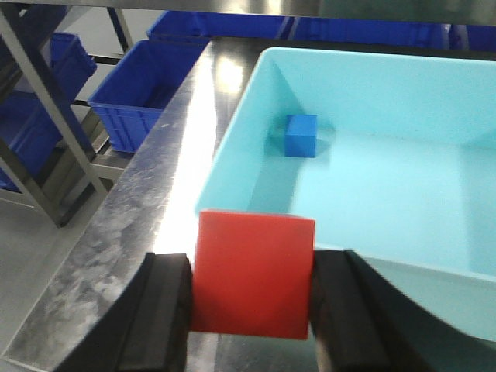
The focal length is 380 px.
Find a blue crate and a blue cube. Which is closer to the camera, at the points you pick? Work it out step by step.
Blue crate: pixel (135, 93), depth ~ 113.0 cm
Blue cube: pixel (300, 135), depth ~ 41.6 cm
Compare the depths: 41.6 < 113.0
Closer: blue cube
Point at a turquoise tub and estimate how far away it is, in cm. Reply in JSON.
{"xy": [397, 187], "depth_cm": 40.0}
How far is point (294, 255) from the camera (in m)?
0.107
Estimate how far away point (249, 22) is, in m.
1.369
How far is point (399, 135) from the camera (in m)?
0.447
